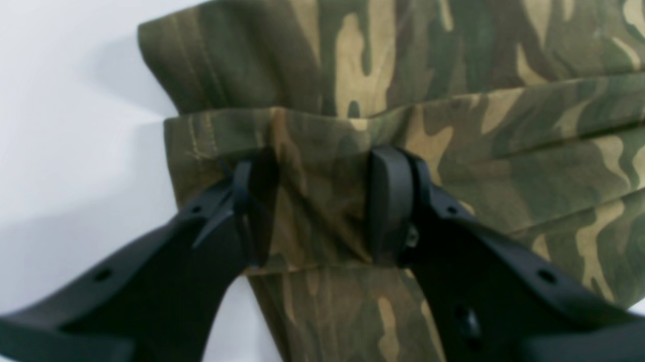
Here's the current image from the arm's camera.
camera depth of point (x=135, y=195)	12 cm
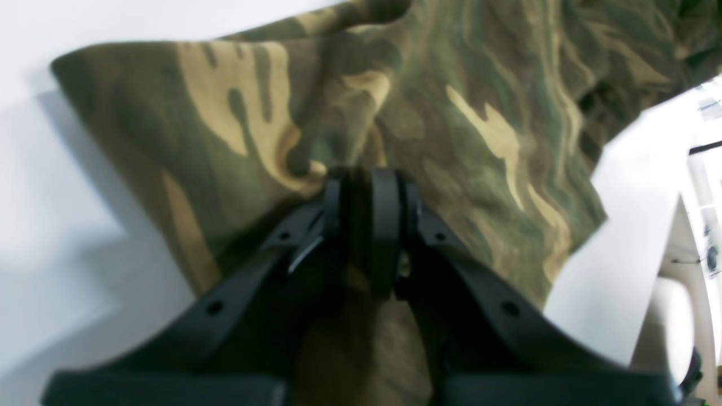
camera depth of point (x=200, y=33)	11 cm
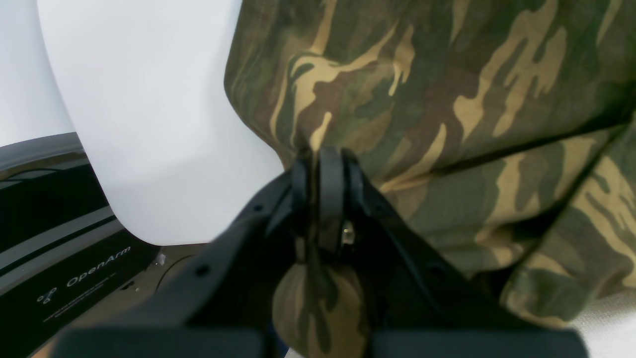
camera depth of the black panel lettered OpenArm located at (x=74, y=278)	86 cm
